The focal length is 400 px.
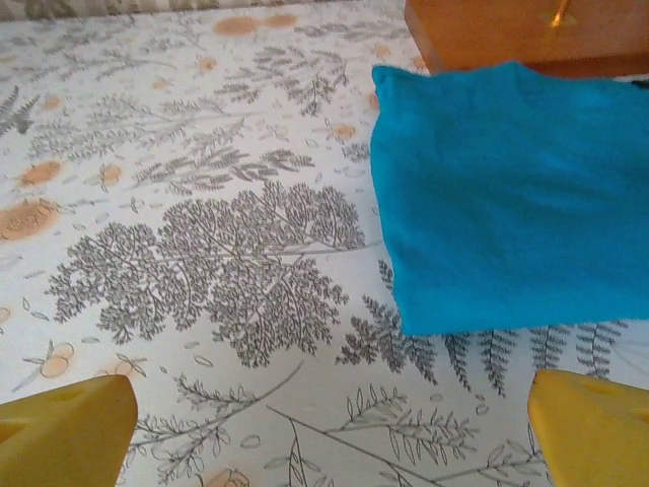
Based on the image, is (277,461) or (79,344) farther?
(79,344)

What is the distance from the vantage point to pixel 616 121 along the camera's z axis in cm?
19.3

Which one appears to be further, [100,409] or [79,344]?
[79,344]

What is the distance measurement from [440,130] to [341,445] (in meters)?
0.15

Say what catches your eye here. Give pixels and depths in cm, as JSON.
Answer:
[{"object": "shirt", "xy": [507, 194], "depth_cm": 17.3}]

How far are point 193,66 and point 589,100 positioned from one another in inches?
10.84

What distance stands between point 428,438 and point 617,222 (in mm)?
113

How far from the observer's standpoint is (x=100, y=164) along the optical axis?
9.59 inches

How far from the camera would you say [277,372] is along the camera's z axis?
6.29 inches

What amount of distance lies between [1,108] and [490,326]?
1.169 feet

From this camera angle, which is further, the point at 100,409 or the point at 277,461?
the point at 277,461

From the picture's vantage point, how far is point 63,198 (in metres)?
0.23

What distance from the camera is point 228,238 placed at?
203 mm

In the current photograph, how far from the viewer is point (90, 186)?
232 millimetres

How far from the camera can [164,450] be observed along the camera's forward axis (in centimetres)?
14.3

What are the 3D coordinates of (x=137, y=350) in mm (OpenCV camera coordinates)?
(-81, 46, 168)

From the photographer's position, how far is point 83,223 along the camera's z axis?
0.702 feet

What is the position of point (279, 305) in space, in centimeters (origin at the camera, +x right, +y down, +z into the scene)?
(-2.2, 2.8, 17.9)
